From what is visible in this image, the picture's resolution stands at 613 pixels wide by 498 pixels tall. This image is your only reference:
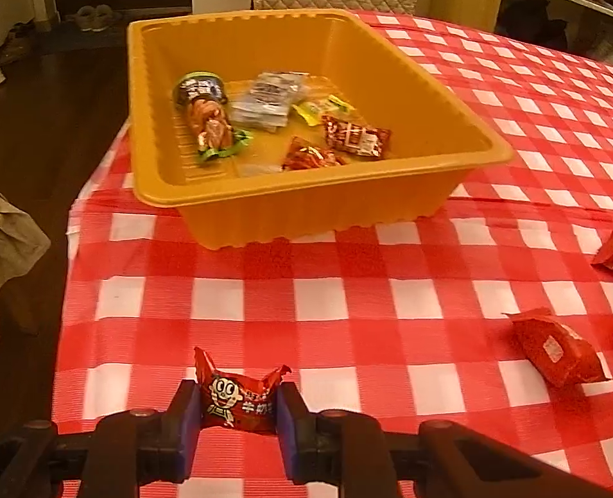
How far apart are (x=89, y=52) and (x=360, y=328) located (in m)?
2.590

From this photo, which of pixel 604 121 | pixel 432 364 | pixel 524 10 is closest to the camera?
pixel 432 364

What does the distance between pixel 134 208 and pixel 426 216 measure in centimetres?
19.5

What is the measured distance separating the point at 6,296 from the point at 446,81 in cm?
102.7

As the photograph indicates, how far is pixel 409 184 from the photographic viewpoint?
0.276m

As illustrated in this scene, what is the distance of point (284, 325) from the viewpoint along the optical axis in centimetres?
25.2

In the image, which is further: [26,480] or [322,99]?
[322,99]

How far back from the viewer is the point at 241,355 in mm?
236

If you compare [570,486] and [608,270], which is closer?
[570,486]

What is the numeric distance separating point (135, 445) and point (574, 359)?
0.220 metres

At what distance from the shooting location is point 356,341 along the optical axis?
0.818 ft

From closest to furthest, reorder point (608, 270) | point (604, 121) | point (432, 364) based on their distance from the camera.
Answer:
point (432, 364) < point (608, 270) < point (604, 121)

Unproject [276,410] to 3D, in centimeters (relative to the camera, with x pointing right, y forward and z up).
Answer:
(-0.8, 13.4, -4.7)

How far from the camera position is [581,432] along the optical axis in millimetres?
220

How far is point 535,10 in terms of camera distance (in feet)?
4.161

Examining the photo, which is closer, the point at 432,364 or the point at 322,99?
the point at 432,364

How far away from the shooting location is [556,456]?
21.0 centimetres

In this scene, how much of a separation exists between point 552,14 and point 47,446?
1.706 m

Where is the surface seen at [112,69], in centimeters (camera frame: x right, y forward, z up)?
(-93.0, 211.2, 90.2)

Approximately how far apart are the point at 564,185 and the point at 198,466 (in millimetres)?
373

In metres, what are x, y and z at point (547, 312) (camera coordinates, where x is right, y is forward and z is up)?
(0.152, 0.273, -0.037)

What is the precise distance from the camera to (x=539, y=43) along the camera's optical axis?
4.200 feet

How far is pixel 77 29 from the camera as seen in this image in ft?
8.268
